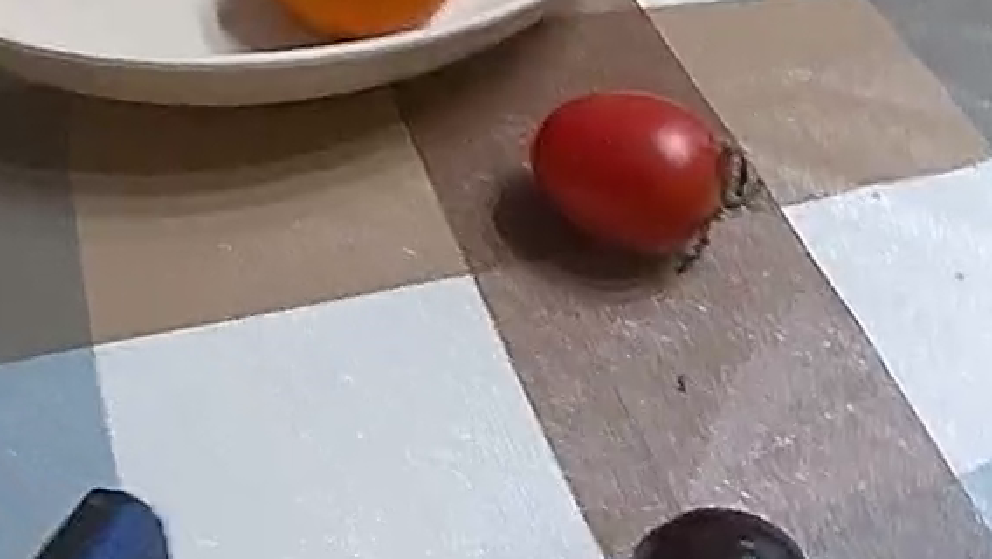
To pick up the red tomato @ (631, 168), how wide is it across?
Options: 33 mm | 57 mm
33 mm
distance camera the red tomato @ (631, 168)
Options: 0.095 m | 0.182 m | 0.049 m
0.182 m
